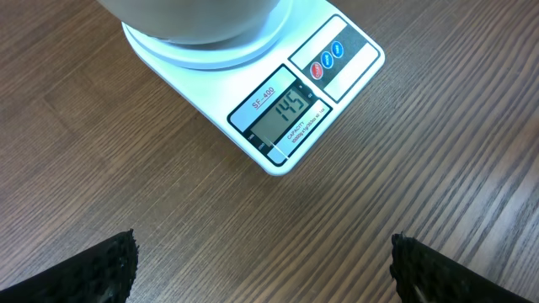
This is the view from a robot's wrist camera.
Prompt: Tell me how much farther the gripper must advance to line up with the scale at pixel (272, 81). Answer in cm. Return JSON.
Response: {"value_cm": 15.0}

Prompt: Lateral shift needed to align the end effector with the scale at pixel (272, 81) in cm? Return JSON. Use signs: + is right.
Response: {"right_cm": 0.2}

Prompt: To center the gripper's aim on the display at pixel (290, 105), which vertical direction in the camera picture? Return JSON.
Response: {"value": "up"}

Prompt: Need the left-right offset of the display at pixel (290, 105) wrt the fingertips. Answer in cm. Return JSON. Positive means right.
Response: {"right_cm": 1.6}

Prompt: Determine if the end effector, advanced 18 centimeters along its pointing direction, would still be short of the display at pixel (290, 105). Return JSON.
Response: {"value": false}

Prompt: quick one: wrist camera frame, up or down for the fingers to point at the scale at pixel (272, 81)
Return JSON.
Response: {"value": "up"}

